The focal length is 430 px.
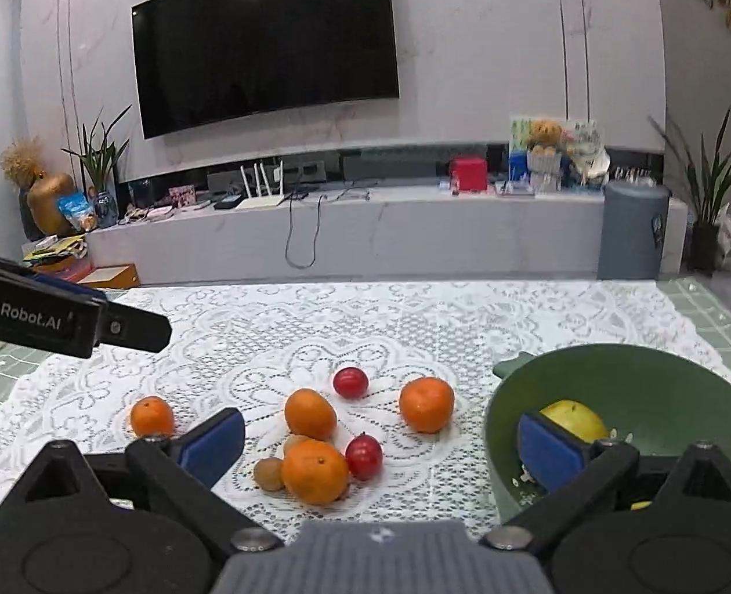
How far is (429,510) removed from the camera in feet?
0.908

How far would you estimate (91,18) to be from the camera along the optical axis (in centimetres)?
164.7

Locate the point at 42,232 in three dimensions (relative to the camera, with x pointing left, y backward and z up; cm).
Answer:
(186.2, -198.0, 38.6)

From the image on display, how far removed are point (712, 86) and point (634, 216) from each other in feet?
3.253

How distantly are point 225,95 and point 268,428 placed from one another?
174.2 centimetres

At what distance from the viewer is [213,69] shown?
1.647 m

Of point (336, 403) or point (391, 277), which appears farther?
point (391, 277)

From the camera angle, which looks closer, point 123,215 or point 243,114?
point 243,114

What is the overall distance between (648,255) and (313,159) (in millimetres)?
1432

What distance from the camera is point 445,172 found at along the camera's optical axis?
6.055 feet

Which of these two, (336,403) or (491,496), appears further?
(336,403)

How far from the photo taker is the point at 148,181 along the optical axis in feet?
6.893

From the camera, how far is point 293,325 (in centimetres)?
55.2

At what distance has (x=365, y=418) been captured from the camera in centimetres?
37.7

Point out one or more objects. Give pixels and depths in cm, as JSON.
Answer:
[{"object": "large dark television", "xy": [266, 39], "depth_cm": 156.4}, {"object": "pale marble-look wall", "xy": [505, 35], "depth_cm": 149.9}, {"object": "grey bin", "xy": [630, 228], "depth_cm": 128.5}, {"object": "long white media bench", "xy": [390, 228], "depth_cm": 166.9}, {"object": "potted plant", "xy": [704, 193], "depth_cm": 142.6}]

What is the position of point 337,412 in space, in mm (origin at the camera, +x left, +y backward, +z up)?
(26, -389, -105)

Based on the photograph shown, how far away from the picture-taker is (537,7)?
1.417 meters

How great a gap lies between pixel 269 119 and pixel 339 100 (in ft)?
1.166
